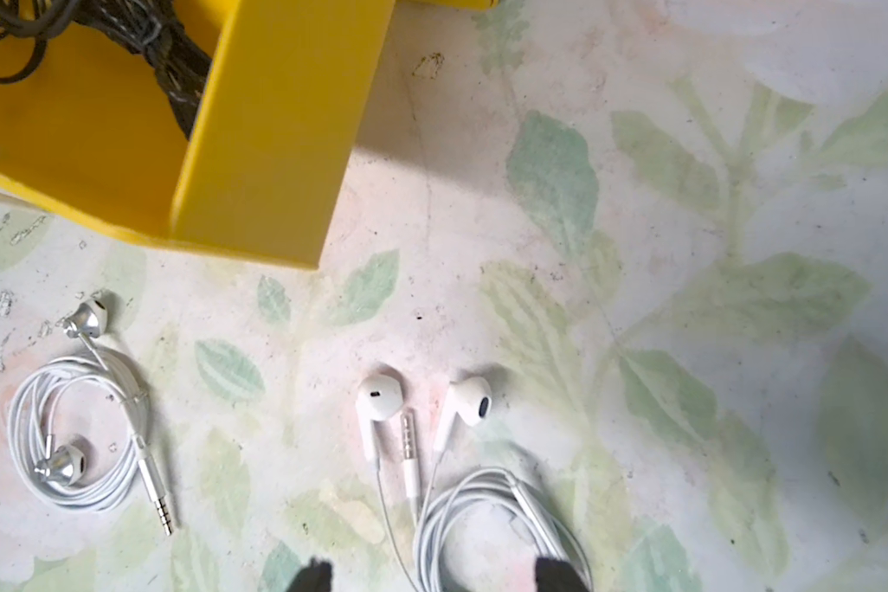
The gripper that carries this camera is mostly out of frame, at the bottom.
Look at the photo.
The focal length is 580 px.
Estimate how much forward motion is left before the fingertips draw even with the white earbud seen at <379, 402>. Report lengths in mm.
About 108 mm along the axis.
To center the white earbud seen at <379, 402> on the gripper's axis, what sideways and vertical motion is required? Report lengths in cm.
Go 1.6 cm to the left and 5.5 cm down.
